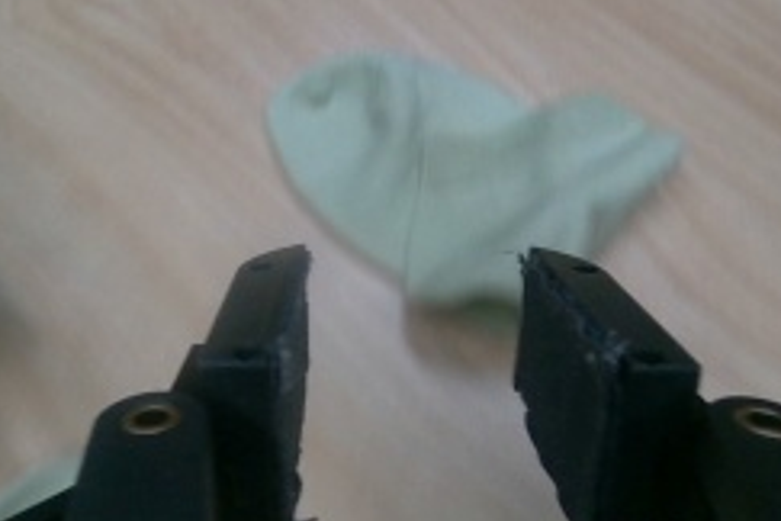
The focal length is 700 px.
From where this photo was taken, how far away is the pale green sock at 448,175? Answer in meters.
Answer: 0.231 meters
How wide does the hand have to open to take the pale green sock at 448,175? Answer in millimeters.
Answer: 113 millimeters
